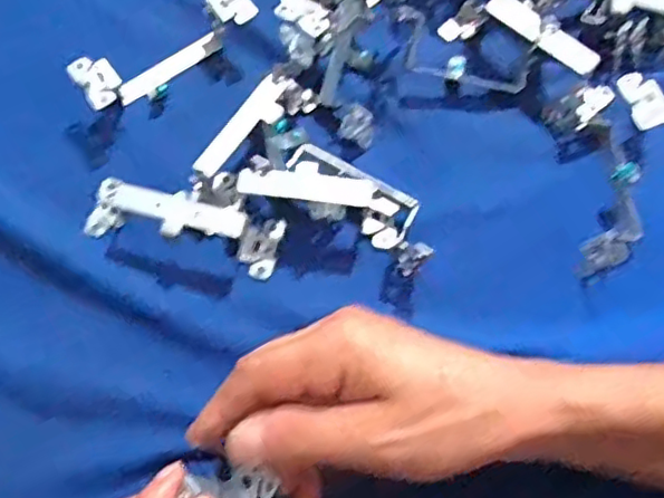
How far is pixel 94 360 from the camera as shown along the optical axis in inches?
13.56

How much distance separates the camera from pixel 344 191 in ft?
1.164

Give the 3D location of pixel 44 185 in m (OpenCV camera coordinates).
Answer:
(-0.162, -0.036, 0.369)

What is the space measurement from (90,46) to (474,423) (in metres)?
0.310

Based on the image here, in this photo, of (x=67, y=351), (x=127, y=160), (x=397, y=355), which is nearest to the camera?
(x=397, y=355)

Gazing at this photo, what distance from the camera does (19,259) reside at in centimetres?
35.5

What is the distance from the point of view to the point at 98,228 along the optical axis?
36.4 cm

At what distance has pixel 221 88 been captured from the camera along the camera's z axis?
401 mm

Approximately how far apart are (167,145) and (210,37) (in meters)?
0.073

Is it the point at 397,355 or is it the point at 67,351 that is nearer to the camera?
the point at 397,355

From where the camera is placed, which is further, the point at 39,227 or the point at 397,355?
the point at 39,227

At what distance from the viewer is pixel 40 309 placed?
0.349 m

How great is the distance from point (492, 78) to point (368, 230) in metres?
0.124

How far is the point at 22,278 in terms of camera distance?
0.352 metres

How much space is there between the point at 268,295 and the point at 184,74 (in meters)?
0.145

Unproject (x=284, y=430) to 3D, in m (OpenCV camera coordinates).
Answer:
(-0.020, 0.074, 0.272)

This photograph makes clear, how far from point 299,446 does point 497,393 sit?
8.5cm

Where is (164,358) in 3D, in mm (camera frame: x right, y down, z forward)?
(-88, 58, 349)

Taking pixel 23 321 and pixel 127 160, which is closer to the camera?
pixel 23 321

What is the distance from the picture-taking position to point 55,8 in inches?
16.08

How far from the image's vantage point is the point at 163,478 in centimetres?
27.3

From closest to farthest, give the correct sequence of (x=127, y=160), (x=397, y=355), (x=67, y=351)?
(x=397, y=355) → (x=67, y=351) → (x=127, y=160)

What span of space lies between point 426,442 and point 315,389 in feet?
0.162
